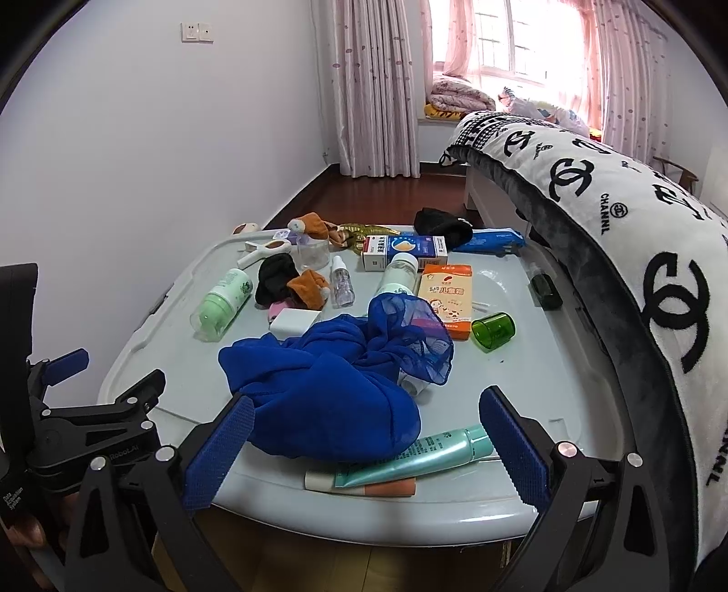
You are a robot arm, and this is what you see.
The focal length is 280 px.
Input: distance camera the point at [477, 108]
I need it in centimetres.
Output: 147.2 centimetres
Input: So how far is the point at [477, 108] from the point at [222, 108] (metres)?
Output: 1.699 metres
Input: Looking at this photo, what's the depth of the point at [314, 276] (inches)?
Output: 13.2 inches
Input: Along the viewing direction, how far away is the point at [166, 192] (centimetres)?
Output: 58.8 centimetres
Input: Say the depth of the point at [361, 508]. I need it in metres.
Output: 0.173 metres
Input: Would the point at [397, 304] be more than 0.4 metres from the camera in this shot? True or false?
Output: false
